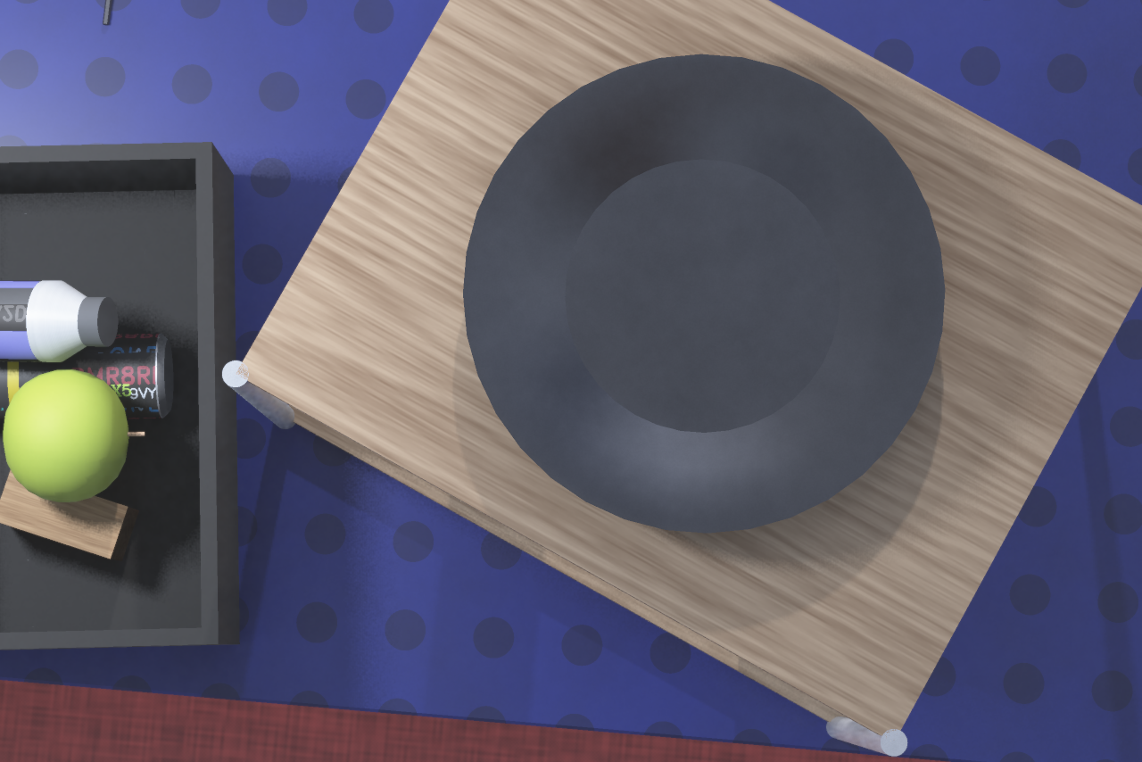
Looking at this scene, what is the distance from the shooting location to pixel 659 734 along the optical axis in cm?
182.4

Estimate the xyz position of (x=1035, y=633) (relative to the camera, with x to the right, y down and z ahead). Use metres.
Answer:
(0.294, 0.160, 1.831)

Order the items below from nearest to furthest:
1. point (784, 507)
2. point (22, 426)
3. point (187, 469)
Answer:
point (784, 507)
point (22, 426)
point (187, 469)

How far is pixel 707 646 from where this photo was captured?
1.812 m

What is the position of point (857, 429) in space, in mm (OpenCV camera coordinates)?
(152, 26, 1529)

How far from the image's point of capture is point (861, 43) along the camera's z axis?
6.119ft

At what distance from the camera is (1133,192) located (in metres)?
1.858

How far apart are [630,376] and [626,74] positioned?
0.161m

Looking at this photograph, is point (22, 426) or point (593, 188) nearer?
point (593, 188)

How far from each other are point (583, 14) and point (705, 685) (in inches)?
18.78

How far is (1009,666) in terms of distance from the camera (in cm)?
182.9

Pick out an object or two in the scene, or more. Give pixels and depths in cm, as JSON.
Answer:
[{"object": "block", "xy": [70, 520], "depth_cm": 178.0}, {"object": "plate", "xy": [704, 294], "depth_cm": 154.6}]

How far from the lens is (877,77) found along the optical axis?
5.123 feet

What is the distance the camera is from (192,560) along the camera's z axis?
1828 millimetres

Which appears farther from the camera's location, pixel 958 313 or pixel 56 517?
pixel 56 517

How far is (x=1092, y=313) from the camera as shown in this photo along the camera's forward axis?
1.551 metres

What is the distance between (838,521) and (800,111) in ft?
0.721

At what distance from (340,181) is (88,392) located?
23.0 cm
